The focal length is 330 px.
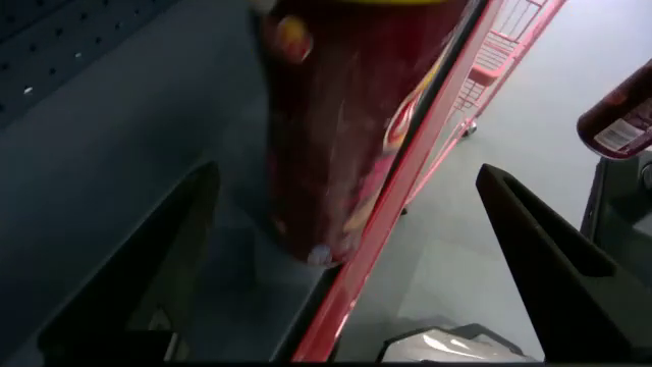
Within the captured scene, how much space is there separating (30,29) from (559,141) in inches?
70.98

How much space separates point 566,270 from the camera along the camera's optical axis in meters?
0.08

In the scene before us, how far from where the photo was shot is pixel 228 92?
312 millimetres

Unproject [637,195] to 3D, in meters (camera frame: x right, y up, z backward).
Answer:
(0.363, -0.006, -0.390)

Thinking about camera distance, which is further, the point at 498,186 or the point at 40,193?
the point at 40,193

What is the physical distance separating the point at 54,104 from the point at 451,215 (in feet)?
4.09

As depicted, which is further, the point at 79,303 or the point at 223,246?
the point at 223,246

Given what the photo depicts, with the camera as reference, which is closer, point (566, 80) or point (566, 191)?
point (566, 191)

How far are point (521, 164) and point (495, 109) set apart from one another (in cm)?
29.0

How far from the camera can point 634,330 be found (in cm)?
6.6

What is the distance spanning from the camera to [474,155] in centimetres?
142.3

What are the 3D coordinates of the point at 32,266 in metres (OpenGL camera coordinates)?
(-0.203, -0.052, -0.228)

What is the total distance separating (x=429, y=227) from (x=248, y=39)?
106.6 cm

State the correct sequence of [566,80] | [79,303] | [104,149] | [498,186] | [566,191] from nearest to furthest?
[79,303]
[498,186]
[104,149]
[566,191]
[566,80]

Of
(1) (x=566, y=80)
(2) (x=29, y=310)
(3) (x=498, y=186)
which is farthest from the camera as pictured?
(1) (x=566, y=80)

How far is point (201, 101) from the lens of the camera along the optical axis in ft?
1.00

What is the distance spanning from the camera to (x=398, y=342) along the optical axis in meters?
0.87

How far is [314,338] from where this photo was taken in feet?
0.74

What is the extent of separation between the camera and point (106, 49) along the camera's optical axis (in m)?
0.33

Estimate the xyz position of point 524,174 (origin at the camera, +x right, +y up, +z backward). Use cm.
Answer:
(83.6, 6.4, -141.3)

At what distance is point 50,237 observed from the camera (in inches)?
9.38

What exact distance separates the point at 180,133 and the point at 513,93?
5.633 ft

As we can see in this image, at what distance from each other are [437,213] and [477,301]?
1.103 feet
